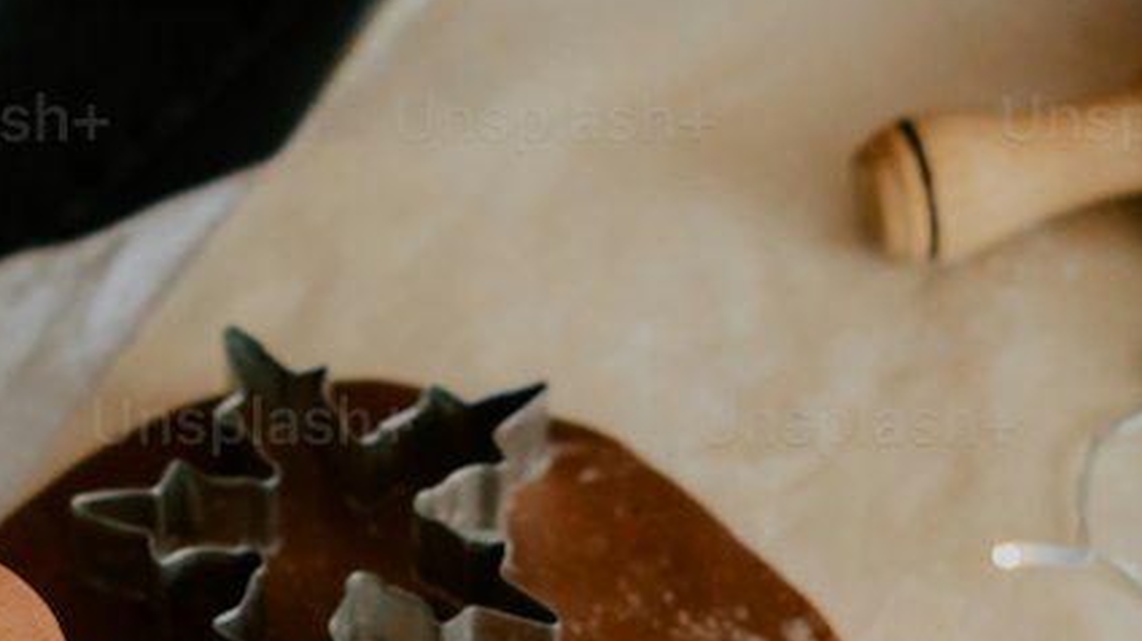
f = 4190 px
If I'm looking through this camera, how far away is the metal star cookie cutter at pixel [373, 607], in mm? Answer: 890
